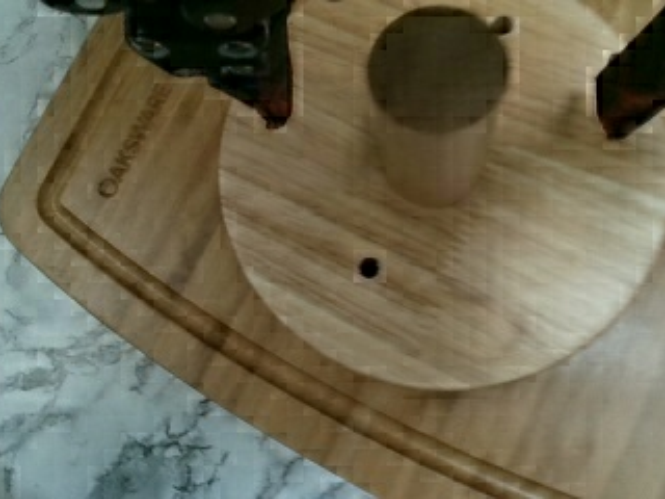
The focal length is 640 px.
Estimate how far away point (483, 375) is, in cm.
19.1
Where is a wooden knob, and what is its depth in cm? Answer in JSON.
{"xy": [439, 59], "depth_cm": 14.1}
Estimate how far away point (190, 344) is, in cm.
23.0
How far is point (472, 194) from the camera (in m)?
0.20
